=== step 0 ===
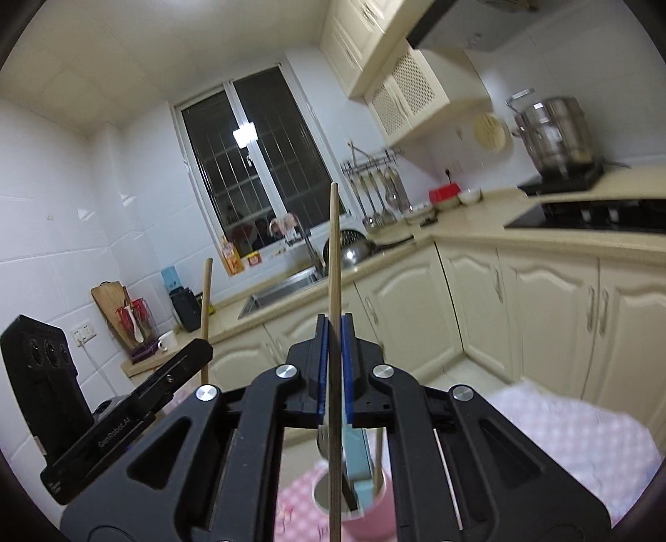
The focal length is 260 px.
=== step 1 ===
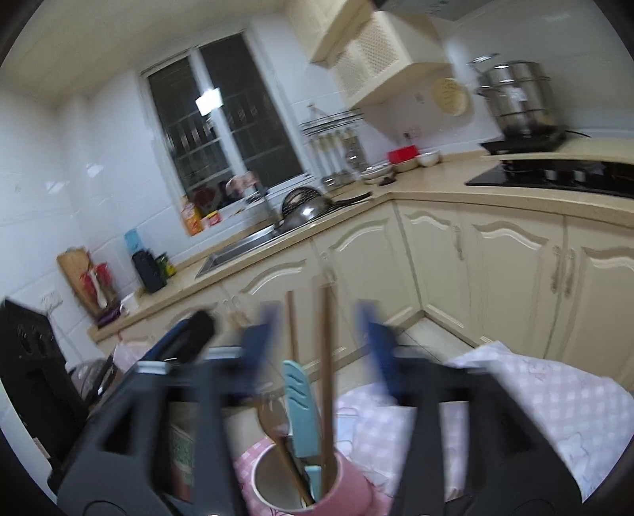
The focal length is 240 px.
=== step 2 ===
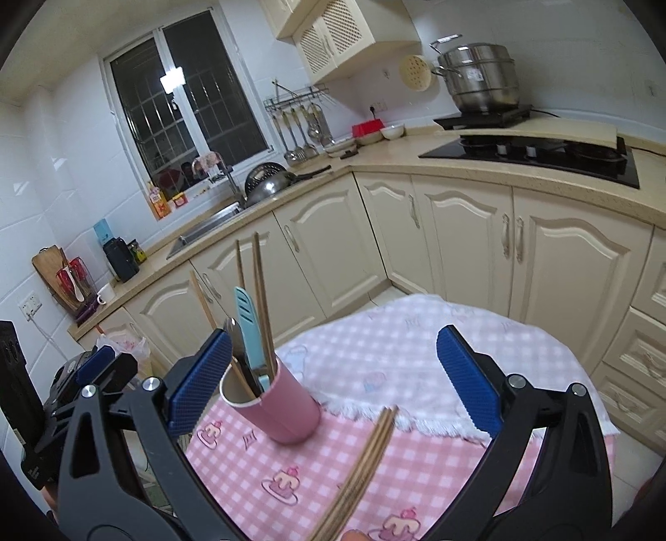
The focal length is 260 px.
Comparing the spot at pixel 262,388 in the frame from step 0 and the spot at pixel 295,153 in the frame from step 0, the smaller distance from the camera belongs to the spot at pixel 262,388 in the frame from step 0.
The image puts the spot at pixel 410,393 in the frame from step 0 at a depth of 7 centimeters.
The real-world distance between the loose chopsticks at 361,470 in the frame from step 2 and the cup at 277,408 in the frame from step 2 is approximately 12 centimeters.
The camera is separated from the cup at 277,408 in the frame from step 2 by 23 centimeters.
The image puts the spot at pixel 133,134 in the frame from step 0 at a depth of 127 centimeters.
